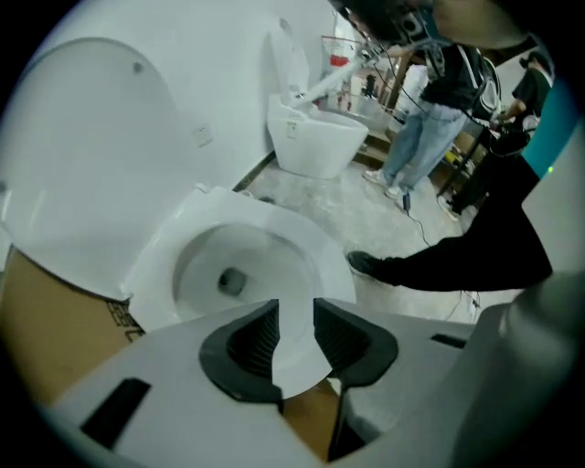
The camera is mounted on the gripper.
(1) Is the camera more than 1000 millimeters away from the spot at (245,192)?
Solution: No
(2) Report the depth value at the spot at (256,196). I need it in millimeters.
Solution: 872 millimeters, roughly.
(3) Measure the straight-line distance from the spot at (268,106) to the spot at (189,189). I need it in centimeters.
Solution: It comes to 74.1 centimeters.
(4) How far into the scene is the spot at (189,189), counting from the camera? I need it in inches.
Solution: I'd say 19.9 inches.
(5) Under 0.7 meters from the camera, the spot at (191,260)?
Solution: Yes
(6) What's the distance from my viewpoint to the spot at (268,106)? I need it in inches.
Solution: Somewhere near 28.0 inches.
